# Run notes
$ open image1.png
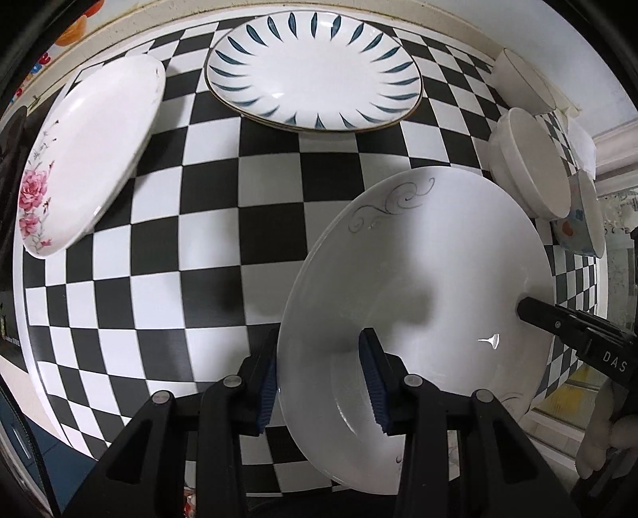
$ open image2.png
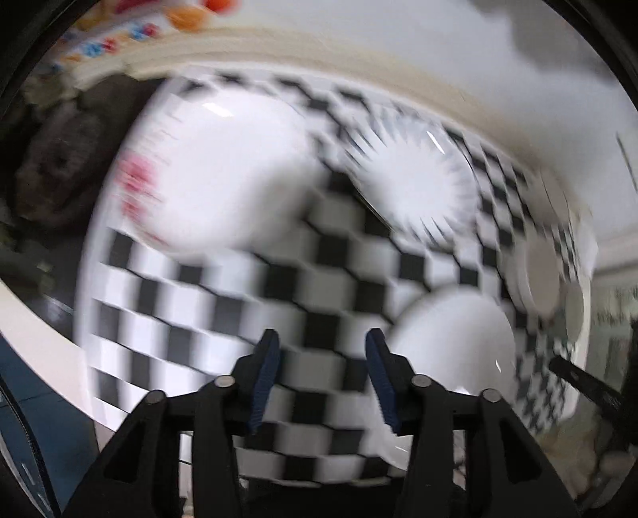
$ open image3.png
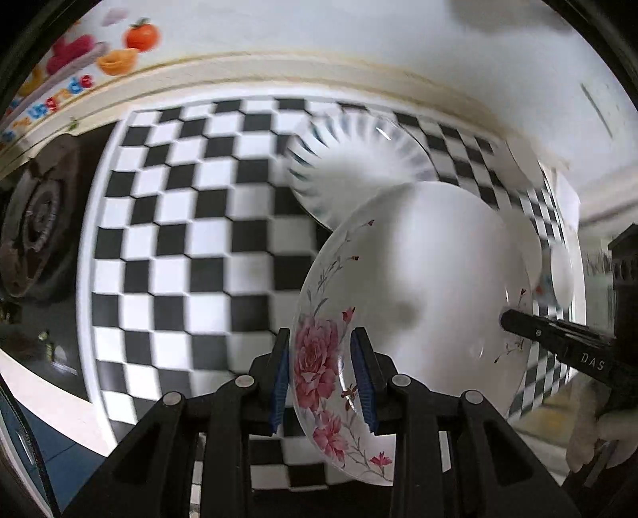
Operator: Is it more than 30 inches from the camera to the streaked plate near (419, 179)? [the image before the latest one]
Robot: no
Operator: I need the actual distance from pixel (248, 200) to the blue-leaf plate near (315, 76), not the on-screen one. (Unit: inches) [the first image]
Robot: 6.0 inches
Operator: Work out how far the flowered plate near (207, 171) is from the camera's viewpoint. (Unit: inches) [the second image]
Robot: 11.8 inches
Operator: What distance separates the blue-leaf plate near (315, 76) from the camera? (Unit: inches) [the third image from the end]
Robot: 7.5 inches
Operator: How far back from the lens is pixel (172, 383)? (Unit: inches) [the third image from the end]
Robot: 6.4 inches
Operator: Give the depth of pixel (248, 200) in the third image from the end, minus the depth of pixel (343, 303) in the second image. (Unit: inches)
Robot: -5.6 inches
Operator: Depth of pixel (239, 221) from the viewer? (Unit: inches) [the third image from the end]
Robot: 7.0 inches
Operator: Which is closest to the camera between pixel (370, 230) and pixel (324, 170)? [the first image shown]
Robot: pixel (370, 230)
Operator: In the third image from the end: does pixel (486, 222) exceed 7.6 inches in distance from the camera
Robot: no
